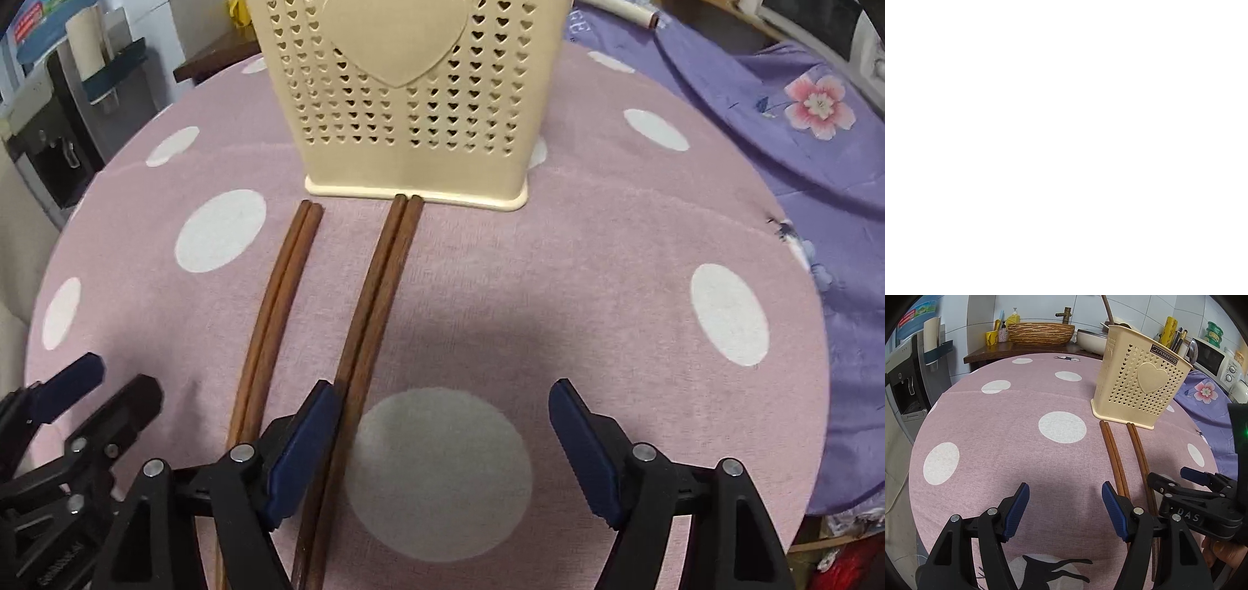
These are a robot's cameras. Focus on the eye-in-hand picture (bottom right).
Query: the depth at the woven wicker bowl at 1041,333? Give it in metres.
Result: 0.484 m or so.
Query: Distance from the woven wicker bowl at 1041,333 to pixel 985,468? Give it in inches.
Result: roughly 25.9 in
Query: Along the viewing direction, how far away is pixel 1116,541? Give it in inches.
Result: Roughly 4.3 in.
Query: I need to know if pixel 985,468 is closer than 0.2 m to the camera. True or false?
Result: True.
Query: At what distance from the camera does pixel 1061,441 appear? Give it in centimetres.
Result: 18.3 cm.
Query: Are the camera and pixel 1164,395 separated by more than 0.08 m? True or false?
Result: True.
